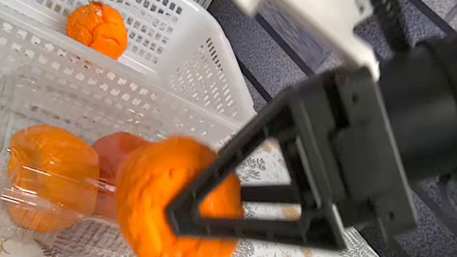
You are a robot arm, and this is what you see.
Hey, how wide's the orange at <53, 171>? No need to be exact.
I'd estimate 2 inches.
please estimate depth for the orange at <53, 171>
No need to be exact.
The camera is 13 inches from the orange at <53, 171>.
